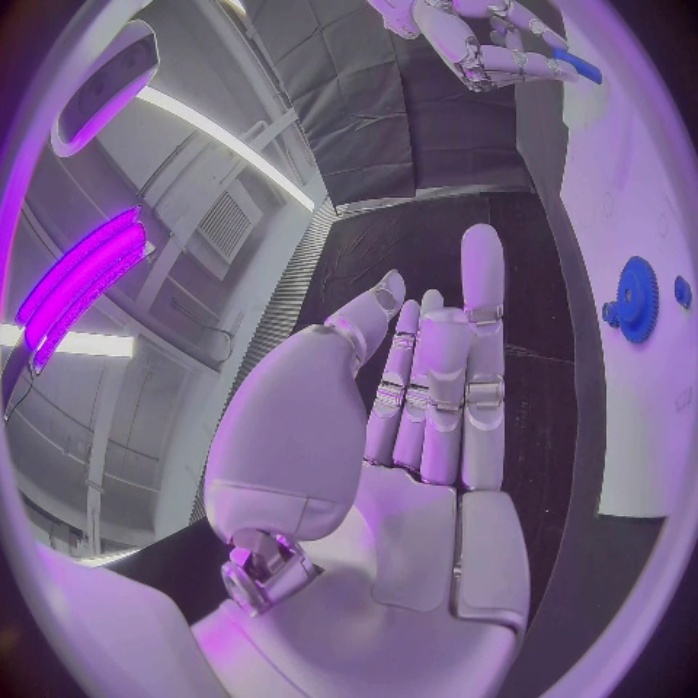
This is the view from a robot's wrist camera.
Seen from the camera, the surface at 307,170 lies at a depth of 217.5 centimetres.
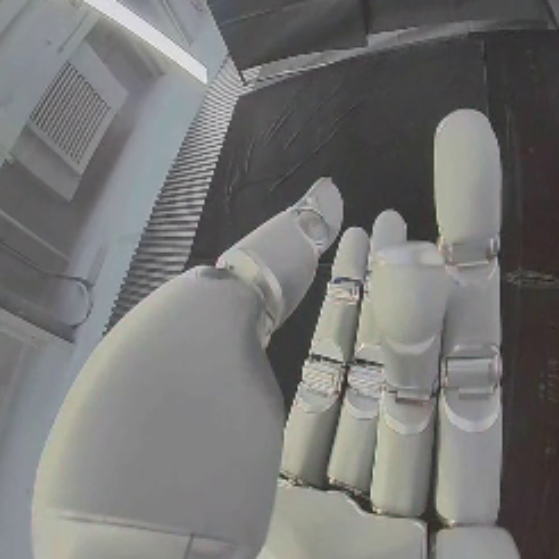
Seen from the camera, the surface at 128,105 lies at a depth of 190.1 centimetres.
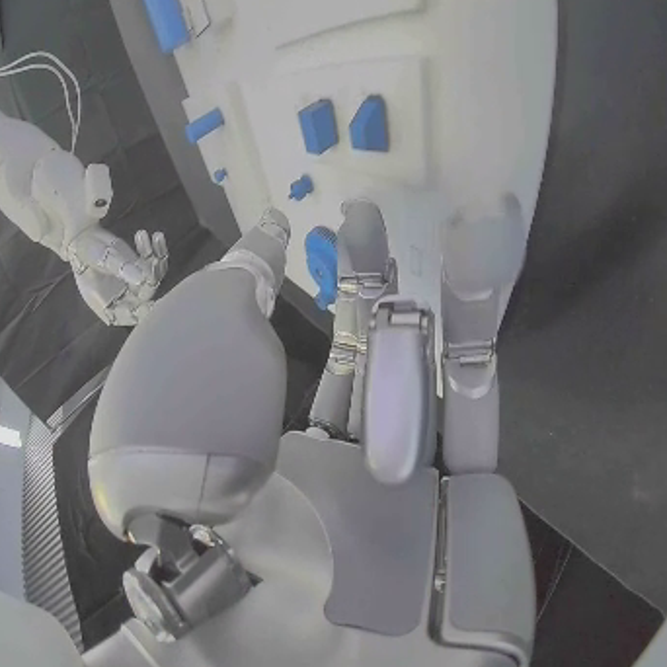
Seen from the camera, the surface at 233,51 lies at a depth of 15.6 centimetres.
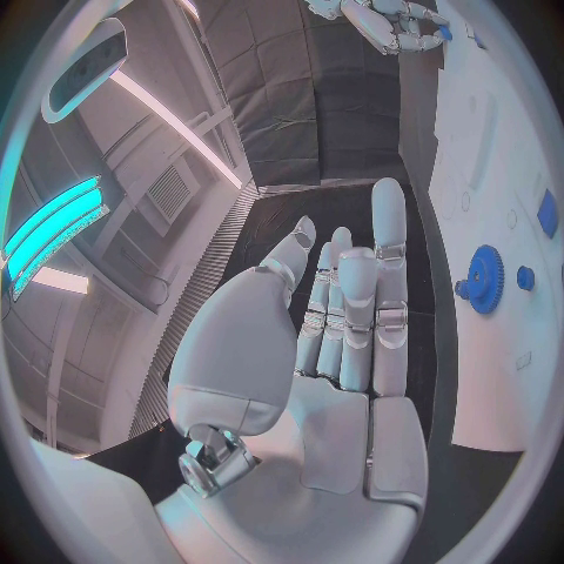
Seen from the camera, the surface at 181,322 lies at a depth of 104.2 centimetres.
